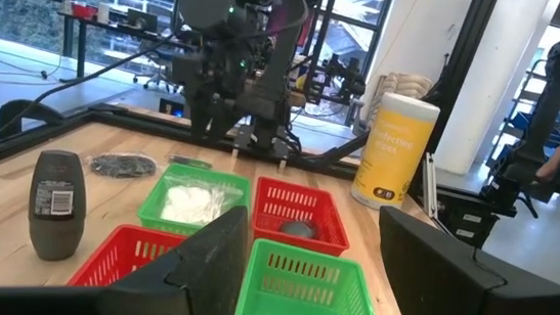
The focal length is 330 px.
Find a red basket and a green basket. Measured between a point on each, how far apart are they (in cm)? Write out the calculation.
Red basket: pixel (135, 244), depth ≈ 30.7 cm
Green basket: pixel (303, 306), depth ≈ 34.7 cm
Offset in the image plane ≈ 17.5 cm
Depth offset = 34.7 - 30.7 = 4.0 cm
Total distance = sqrt(offset in the image plane^2 + depth offset^2) = sqrt(17.5^2 + 4.0^2) = 18.0 cm
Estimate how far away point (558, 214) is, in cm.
386.7
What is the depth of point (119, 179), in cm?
50.2
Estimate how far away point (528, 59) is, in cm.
415.3
